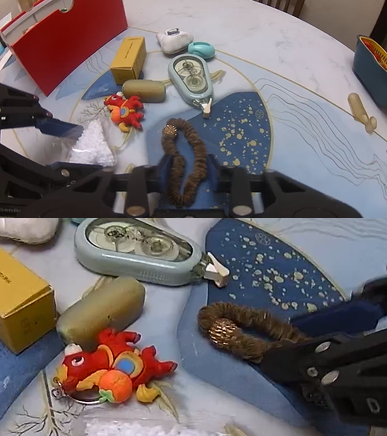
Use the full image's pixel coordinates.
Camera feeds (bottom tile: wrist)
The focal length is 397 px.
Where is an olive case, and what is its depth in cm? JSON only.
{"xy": [102, 309], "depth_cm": 19.5}
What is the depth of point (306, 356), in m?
0.160
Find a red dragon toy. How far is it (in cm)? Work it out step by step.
Location: (115, 370)
Edge pixels: (61, 363), (174, 370)
Size in pixels = √((174 − 61)² + (370 − 363)²) = 113 px
Real size ≈ 5.4 cm
Distance = focal length × real size ÷ size in pixels = 397 × 5.4 ÷ 113 = 19.0 cm
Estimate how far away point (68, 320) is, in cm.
19.0
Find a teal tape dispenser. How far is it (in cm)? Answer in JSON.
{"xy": [139, 251], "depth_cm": 23.1}
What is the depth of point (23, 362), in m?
0.201
